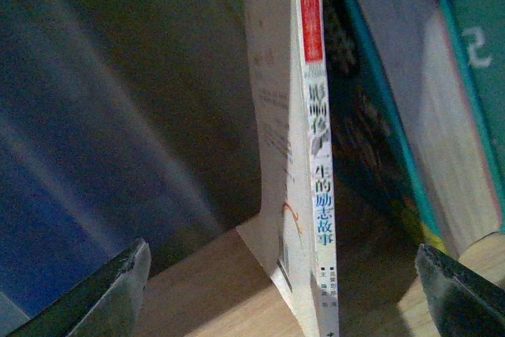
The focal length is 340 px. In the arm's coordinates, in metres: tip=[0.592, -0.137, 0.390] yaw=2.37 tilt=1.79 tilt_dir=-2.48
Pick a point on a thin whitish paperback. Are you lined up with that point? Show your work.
Thin whitish paperback: at (319, 196)
Going straight down, the gripper lands: below the picture
Error right in the picture: about 0.019 m
Error up in the picture: about 0.024 m
Picture right, in the arm's axes = (cos(yaw), sin(yaw)) = (cos(2.37), sin(2.37)) = (-0.717, 0.697)
Picture up, in the arm's axes = (-sin(yaw), cos(yaw)) = (-0.697, -0.717)
Move = error right * picture right + error up * picture up = 0.019 * (-0.717, 0.697) + 0.024 * (-0.697, -0.717) = (-0.030, -0.004) m
New position = tip + move = (0.592, -0.137) + (-0.030, -0.004) = (0.562, -0.141) m
Length of the move = sqrt((-0.030)^2 + (-0.004)^2) = 0.030 m
Lined up (within 0.02 m)? 0.030 >= 0.02, so no
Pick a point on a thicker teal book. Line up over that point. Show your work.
Thicker teal book: at (466, 104)
Going straight down, the gripper lands: below the picture
Error right in the picture: about 0.101 m
Error up in the picture: about 0.066 m
Picture right, in the arm's axes = (cos(yaw), sin(yaw)) = (cos(2.37), sin(2.37)) = (-0.717, 0.697)
Picture up, in the arm's axes = (-sin(yaw), cos(yaw)) = (-0.697, -0.717)
Move = error right * picture right + error up * picture up = 0.101 * (-0.717, 0.697) + 0.066 * (-0.697, -0.717) = (-0.118, 0.023) m
New position = tip + move = (0.592, -0.137) + (-0.118, 0.023) = (0.474, -0.114) m
Length of the move = sqrt((-0.118)^2 + 0.023^2) = 0.120 m
Lined up already (within 0.02 m)? 0.120 >= 0.02, so no
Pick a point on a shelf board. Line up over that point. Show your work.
Shelf board: at (203, 321)
Going straight down, the gripper lands: below the picture
Error right in the picture: about -0.106 m
Error up in the picture: about 0.137 m
Picture right, in the arm's axes = (cos(yaw), sin(yaw)) = (cos(2.37), sin(2.37)) = (-0.717, 0.697)
Picture up, in the arm's axes = (-sin(yaw), cos(yaw)) = (-0.697, -0.717)
Move = error right * picture right + error up * picture up = -0.106 * (-0.717, 0.697) + 0.137 * (-0.697, -0.717) = (-0.019, -0.172) m
New position = tip + move = (0.592, -0.137) + (-0.019, -0.172) = (0.573, -0.309) m
Length of the move = sqrt((-0.019)^2 + (-0.172)^2) = 0.173 m
Lined up already (within 0.02 m)? 0.173 >= 0.02, so no
